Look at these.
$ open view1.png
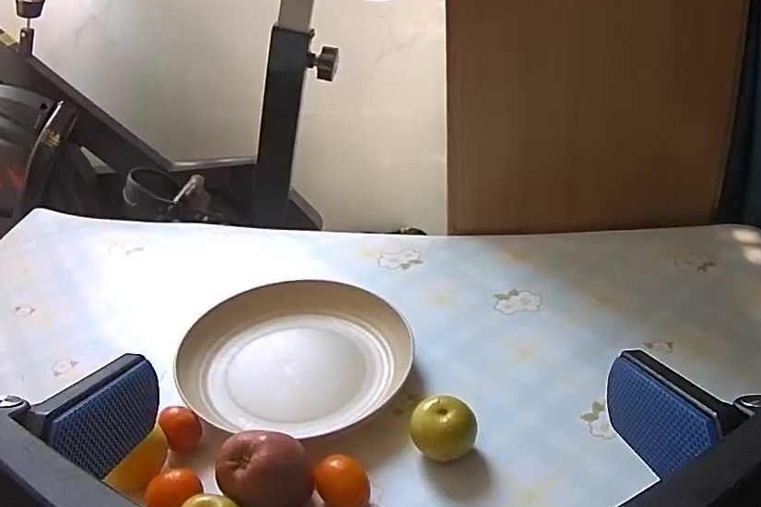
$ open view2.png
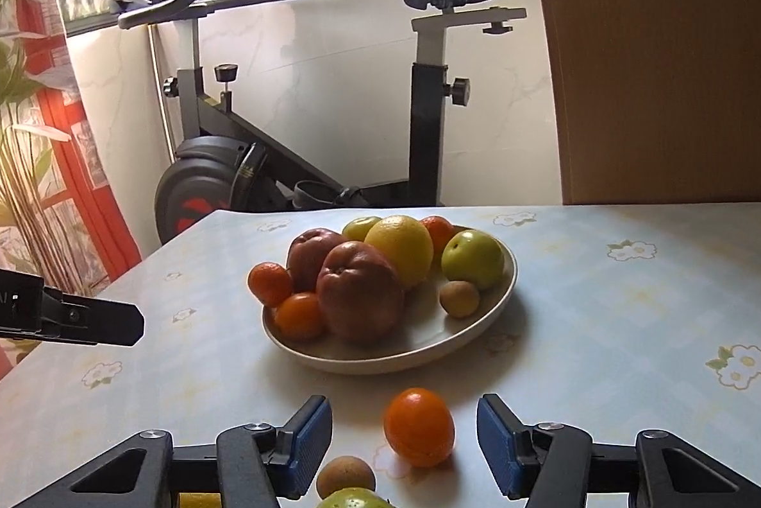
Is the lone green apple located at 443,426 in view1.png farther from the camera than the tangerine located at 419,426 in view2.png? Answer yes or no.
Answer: Yes
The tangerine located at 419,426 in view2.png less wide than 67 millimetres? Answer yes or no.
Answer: Yes
